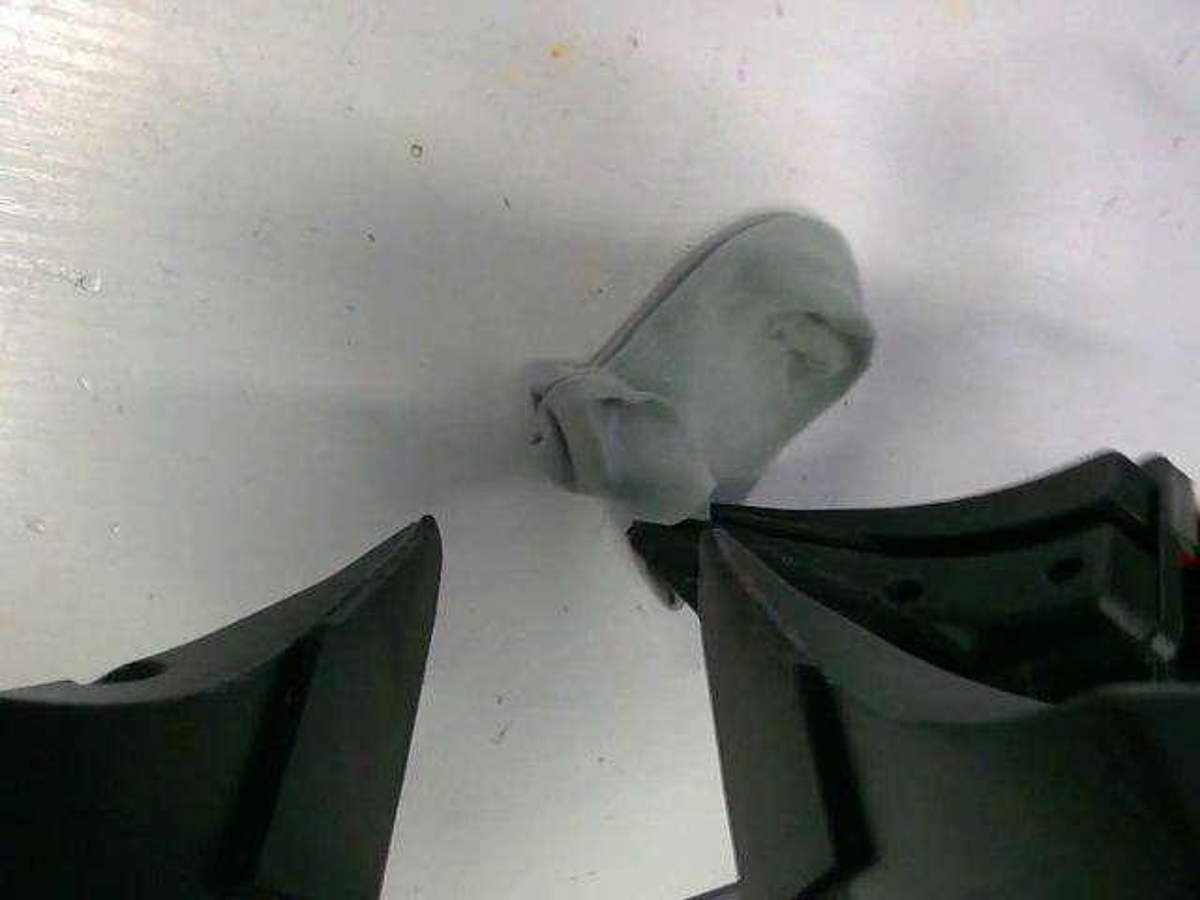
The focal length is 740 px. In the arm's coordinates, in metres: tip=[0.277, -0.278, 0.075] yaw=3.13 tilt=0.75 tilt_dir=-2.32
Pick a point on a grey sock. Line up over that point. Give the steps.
Grey sock: at (752, 338)
Where the gripper would land: (451, 449)
Offset right in the image ≈ 0.099 m
Offset up in the image ≈ 0.023 m
Image right, in the arm's axes = (cos(yaw), sin(yaw)) = (cos(3.13), sin(3.13)) = (-1.000, 0.012)
Image up, in the arm's axes = (-sin(yaw), cos(yaw)) = (-0.012, -1.000)
Move = offset right × image right + offset up × image up = 0.099 × (-1.000, 0.012) + 0.023 × (-0.012, -1.000) = (-0.099, -0.022) m
Target = tip + move = (0.277, -0.278) + (-0.099, -0.022) = (0.178, -0.300) m
Length of the move = √((-0.099)² + (-0.022)²) = 0.101 m
Lined up before the move (within 0.02 m)? 0.101 ≥ 0.02, so no
